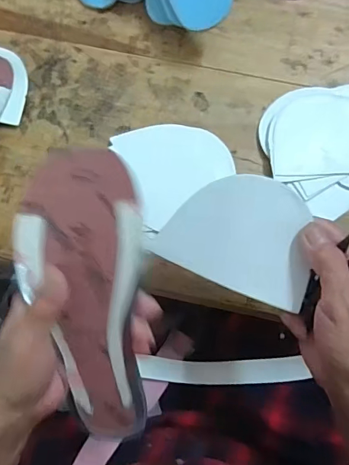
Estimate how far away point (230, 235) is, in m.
0.32
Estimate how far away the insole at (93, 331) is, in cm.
28.8
